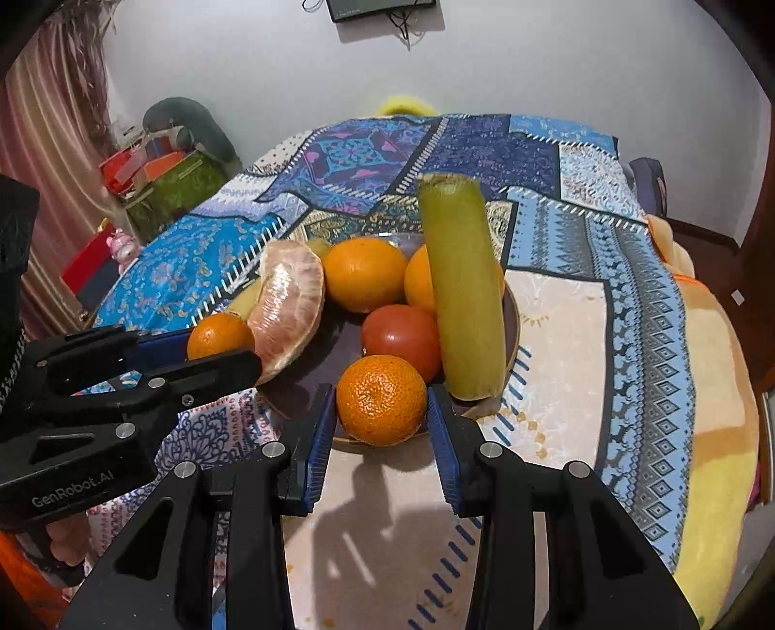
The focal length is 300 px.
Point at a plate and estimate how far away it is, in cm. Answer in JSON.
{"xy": [334, 346], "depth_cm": 21.0}
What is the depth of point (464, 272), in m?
0.13
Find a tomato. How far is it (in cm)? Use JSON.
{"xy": [402, 331], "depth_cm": 15.6}
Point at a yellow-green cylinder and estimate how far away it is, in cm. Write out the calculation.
Location: (464, 274)
Endpoints: (433, 289), (498, 280)
Size in the image = sqrt((498 - 433)^2 + (289 - 280)^2) = 66 px
Real size ≈ 3.1 cm
Depth = focal length * real size / size in the image = 300 * 3.1 / 66 = 14.1 cm
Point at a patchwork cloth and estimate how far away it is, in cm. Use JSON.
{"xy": [601, 390], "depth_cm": 14.9}
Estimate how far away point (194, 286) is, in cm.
29.1
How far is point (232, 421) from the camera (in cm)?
18.6
